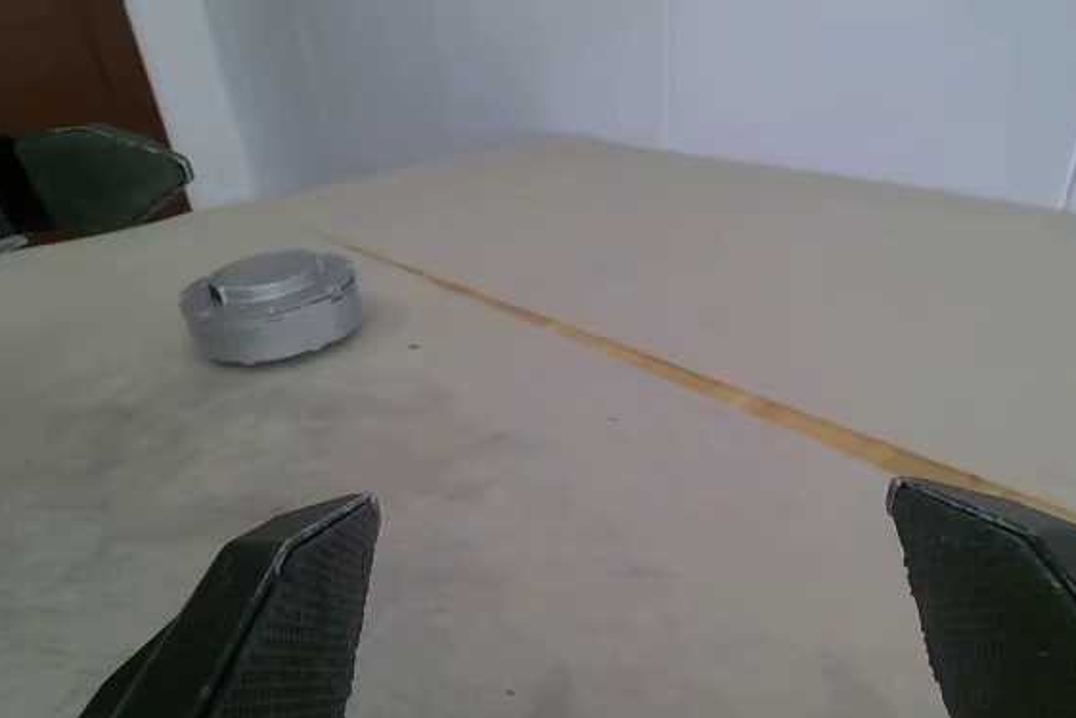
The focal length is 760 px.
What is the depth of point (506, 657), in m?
0.185
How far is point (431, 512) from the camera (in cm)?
23.8
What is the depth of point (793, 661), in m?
0.175
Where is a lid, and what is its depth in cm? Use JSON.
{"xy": [269, 309], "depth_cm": 34.7}
